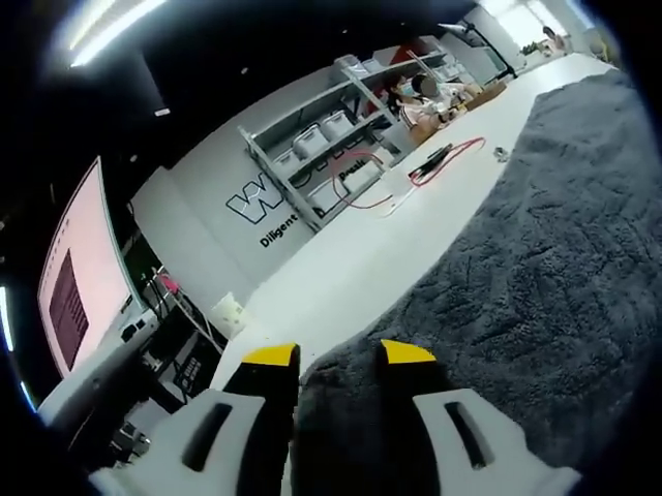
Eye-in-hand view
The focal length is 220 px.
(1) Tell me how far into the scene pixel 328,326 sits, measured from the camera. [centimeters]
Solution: Roughly 20.7 centimeters from the viewpoint.
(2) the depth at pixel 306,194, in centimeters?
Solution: It's 235.9 centimeters away.
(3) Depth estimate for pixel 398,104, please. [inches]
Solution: Pixel 398,104 sits about 50.9 inches away.
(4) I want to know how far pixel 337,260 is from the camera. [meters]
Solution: About 0.378 meters.
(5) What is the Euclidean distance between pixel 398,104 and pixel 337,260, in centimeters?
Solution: roughly 147.4 centimeters
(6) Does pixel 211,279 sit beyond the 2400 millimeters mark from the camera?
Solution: No
